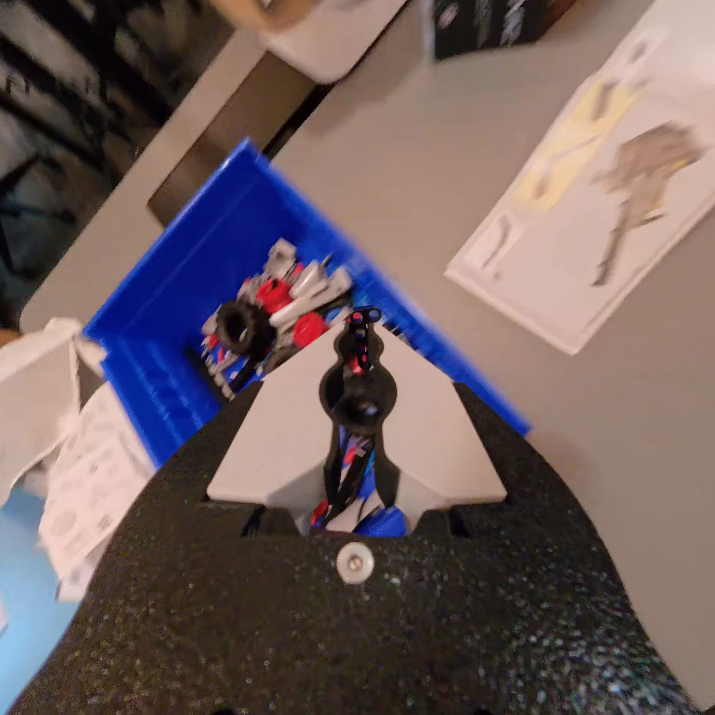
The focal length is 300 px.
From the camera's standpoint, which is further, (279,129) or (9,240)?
(9,240)

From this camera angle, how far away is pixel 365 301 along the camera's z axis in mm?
290

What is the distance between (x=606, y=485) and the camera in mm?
226

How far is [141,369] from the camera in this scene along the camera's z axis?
0.271m

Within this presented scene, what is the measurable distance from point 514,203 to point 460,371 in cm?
18.1

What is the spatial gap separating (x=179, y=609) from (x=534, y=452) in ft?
0.253

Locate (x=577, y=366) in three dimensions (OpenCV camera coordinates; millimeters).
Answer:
(176, 8, 239)

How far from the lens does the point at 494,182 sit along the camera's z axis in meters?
0.271

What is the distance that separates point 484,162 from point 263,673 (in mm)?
348

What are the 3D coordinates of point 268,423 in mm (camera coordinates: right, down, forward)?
(-24, 18, 82)

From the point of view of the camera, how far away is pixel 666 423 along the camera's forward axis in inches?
8.63

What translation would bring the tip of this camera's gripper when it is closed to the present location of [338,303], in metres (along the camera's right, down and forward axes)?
(-0.018, -0.038, 0.141)

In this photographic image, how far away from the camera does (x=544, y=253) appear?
0.254 metres

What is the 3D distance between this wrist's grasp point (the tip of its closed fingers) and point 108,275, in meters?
0.433

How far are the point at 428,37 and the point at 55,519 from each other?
0.568 metres

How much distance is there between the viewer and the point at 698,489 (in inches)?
8.27

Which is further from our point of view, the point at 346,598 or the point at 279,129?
the point at 279,129

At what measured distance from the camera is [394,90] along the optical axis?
0.309 metres

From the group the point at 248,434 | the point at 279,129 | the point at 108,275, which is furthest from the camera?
the point at 108,275

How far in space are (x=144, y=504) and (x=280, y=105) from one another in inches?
17.11

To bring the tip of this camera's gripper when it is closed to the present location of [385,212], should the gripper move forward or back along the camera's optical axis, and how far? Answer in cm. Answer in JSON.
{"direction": "forward", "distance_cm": 14.7}

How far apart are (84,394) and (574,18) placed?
660 millimetres

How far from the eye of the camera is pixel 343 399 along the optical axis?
26.2 centimetres

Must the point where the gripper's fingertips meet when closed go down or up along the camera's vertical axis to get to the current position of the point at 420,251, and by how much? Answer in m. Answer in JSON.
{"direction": "up", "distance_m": 0.087}

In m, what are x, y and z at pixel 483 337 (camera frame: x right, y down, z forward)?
(0.110, -0.017, 0.262)

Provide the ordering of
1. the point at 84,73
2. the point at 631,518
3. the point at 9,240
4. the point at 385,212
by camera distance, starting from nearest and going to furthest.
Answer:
the point at 631,518 < the point at 385,212 < the point at 84,73 < the point at 9,240

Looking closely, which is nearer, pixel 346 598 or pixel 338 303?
pixel 346 598
